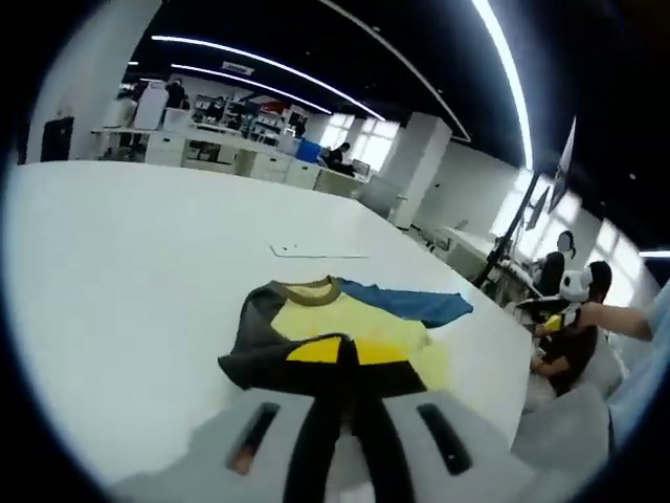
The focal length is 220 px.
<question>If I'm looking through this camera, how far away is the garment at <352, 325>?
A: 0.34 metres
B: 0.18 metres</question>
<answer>A: 0.34 metres</answer>
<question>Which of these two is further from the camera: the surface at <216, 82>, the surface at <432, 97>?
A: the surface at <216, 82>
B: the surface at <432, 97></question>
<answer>A: the surface at <216, 82></answer>
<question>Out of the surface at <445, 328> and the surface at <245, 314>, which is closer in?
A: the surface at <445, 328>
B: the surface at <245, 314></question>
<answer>B: the surface at <245, 314></answer>
